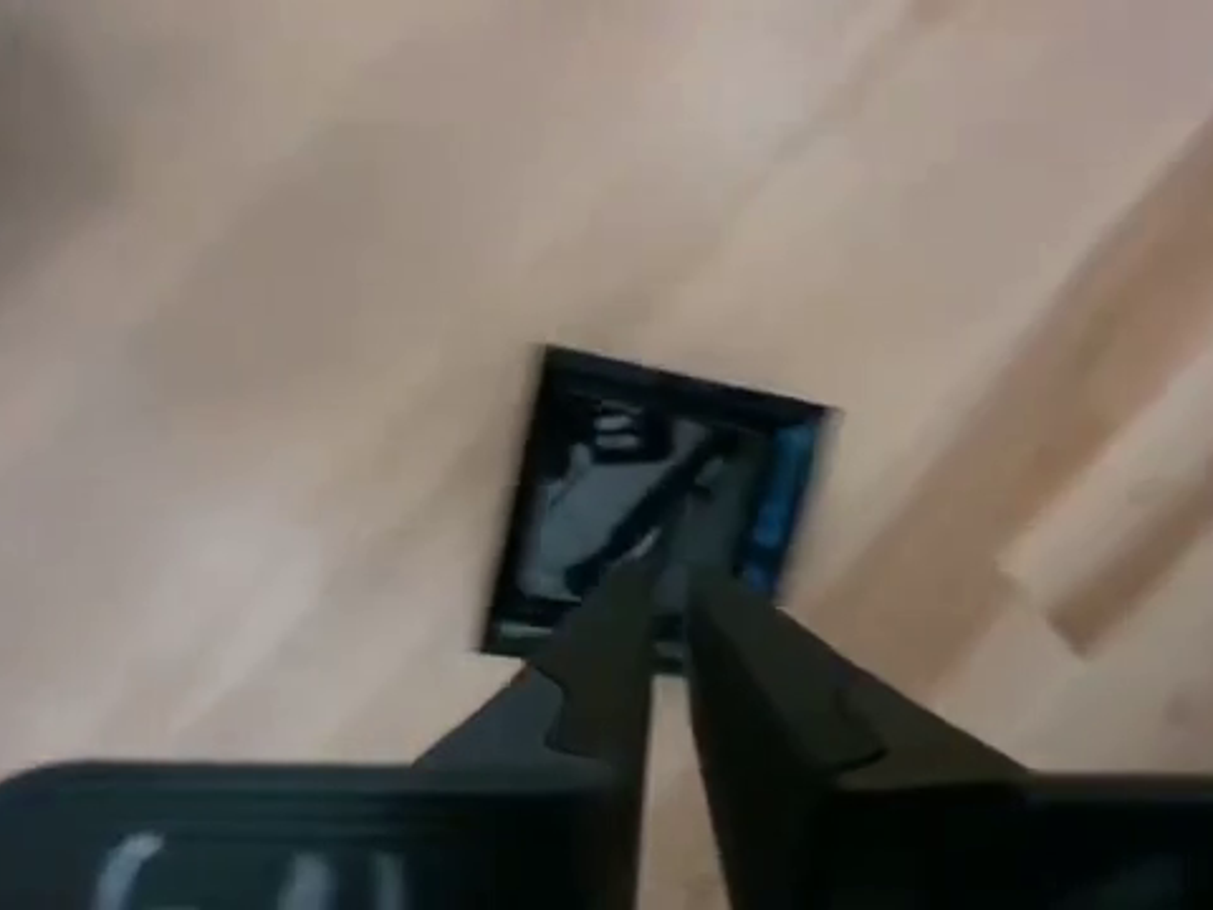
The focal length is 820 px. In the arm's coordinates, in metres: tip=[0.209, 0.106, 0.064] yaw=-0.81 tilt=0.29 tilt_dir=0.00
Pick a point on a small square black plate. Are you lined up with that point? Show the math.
Small square black plate: pixel (600, 481)
Spot straight below the gripper: (590, 508)
Gap right in the image ≈ 0.001 m
Gap up in the image ≈ 0.006 m
Image right, in the arm's axes = (cos(yaw), sin(yaw)) = (cos(-0.81), sin(-0.81)) = (0.689, -0.724)
Image up, in the arm's axes = (-sin(yaw), cos(yaw)) = (0.724, 0.689)
Move = gap right · image right + gap up · image up = 0.001 · (0.689, -0.724) + 0.006 · (0.724, 0.689) = (0.005, 0.003) m
Goal = tip + move = (0.209, 0.106) + (0.005, 0.003) = (0.214, 0.109) m
Distance to move = √(0.005² + 0.003²) = 0.006 m
Lined up (within 0.02 m)? 0.006 < 0.02, so yes
